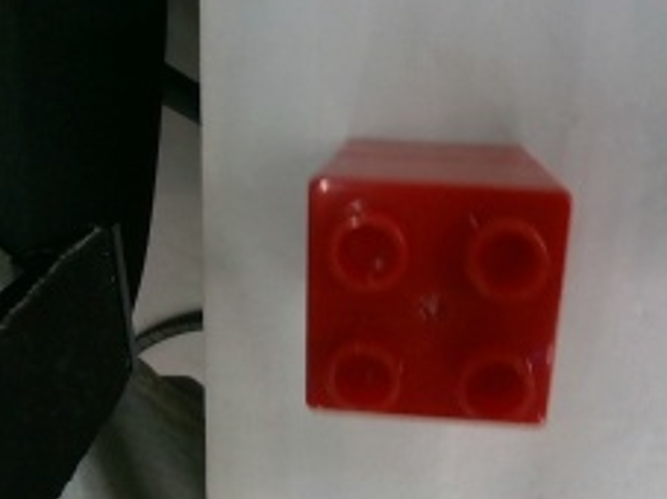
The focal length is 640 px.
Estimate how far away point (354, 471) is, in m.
0.127
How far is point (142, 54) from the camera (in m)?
0.272
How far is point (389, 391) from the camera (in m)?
0.079
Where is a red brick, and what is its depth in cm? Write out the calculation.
Position in the image: (436, 300)
Endpoints: (310, 274), (560, 288)
Apparent span = sqrt((560 - 310)^2 + (288 - 274)^2) = 250 px
Real span: about 3.0 cm
Depth = focal length * real span / apparent span = 640 * 3.0 / 250 = 7.7 cm
